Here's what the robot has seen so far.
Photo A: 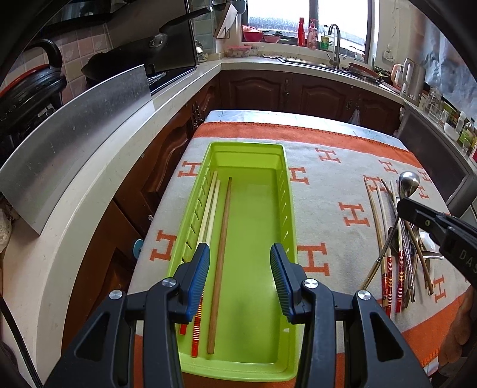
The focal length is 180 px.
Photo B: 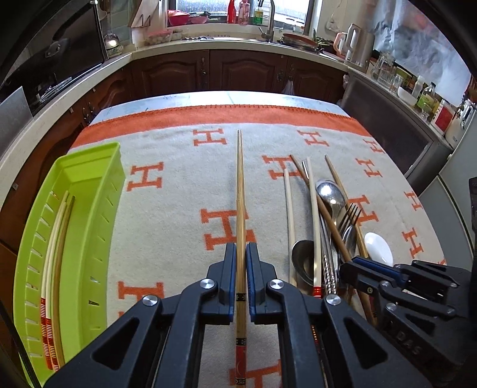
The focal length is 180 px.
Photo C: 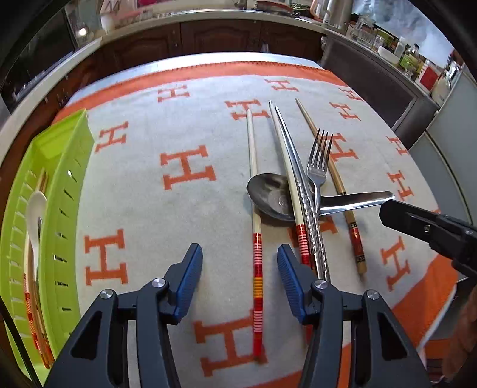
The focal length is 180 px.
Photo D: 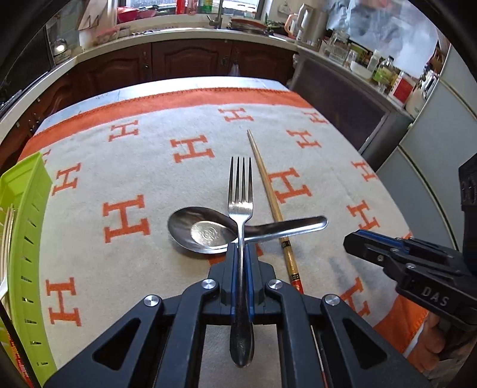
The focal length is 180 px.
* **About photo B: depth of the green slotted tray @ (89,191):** 0.179 meters
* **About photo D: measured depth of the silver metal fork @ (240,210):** 0.147 meters
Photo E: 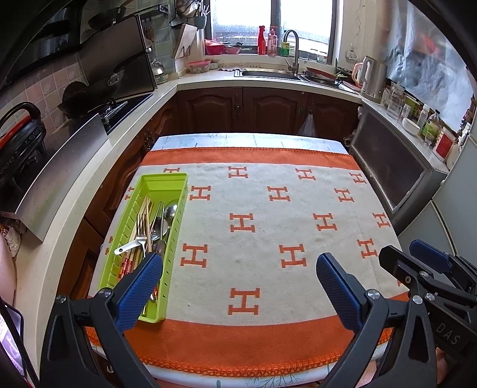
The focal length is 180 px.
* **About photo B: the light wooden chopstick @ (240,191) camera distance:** 0.154 meters
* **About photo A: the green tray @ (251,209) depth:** 0.247 meters
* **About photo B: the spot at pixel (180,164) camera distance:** 0.217 meters
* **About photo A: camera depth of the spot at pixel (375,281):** 0.168 meters
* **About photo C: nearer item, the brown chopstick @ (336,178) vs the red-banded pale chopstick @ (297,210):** The red-banded pale chopstick
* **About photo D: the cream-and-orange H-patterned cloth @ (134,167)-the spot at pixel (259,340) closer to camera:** The spot at pixel (259,340)
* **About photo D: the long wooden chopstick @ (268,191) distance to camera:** 0.185 meters
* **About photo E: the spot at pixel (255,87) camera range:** 0.818 meters
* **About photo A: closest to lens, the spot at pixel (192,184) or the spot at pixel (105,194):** The spot at pixel (105,194)
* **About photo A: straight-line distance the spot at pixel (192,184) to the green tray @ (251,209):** 0.104 meters
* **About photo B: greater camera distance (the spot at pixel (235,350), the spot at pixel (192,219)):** The spot at pixel (192,219)
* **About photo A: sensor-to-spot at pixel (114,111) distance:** 0.221 meters
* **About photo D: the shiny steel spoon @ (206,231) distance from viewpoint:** 0.145 meters
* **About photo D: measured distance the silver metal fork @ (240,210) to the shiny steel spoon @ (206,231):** 0.033 meters
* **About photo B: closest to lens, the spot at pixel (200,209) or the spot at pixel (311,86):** The spot at pixel (200,209)
